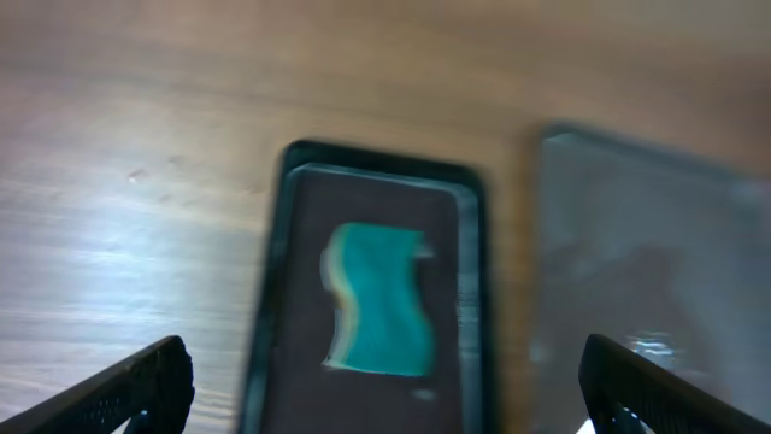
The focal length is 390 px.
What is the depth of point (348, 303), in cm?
30.1
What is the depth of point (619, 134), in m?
0.440
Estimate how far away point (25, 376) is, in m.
0.268
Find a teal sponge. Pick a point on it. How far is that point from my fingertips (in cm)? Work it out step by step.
Where the fingertips would meet: at (382, 355), depth ≈ 9.5 cm
Teal sponge: at (380, 303), depth ≈ 30.3 cm
Ahead = object depth - fingertip depth = 30.3 - 9.5 = 20.8 cm
Right of the fingertips ≈ -0.4 cm
Down from the fingertips ≈ 3.2 cm
Total distance = sqrt(ahead^2 + right^2 + down^2) = sqrt(20.8^2 + (-0.4)^2 + 3.2^2) = 21.0 cm
